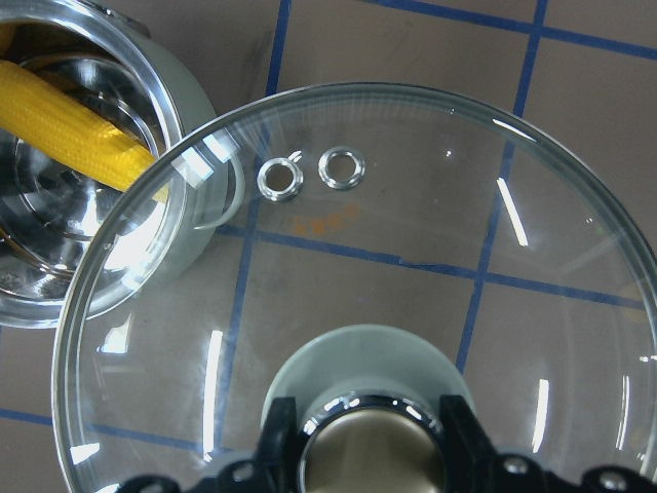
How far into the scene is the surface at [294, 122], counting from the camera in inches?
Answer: In this image, the depth of the surface at [294, 122] is roughly 7.5 in.
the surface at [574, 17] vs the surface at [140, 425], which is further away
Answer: Between the surface at [140, 425] and the surface at [574, 17], the one that lies farther from the camera is the surface at [574, 17].
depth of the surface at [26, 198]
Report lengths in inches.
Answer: In camera coordinates, the surface at [26, 198] has a depth of 16.9 in.
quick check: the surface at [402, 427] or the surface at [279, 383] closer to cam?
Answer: Between the surface at [402, 427] and the surface at [279, 383], the one more in the foreground is the surface at [402, 427].
